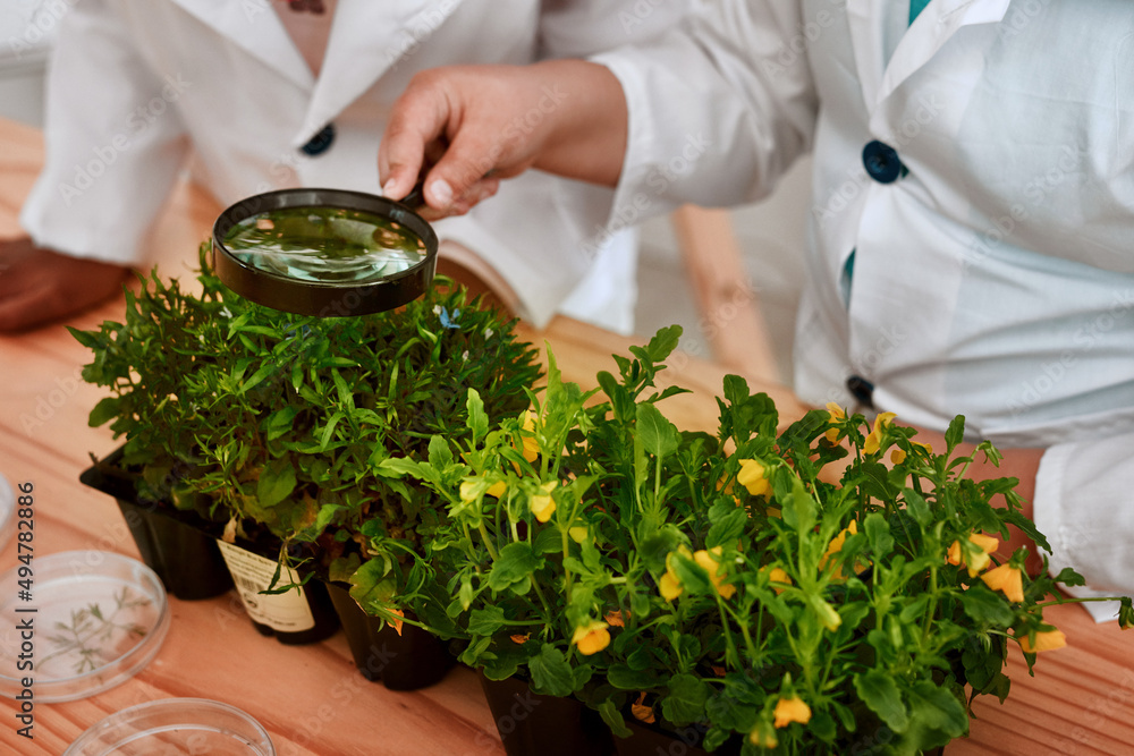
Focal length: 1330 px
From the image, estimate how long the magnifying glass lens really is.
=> 90 mm
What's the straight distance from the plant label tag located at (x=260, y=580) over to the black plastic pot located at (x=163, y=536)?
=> 56 mm
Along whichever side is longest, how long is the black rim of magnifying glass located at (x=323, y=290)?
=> 89 mm
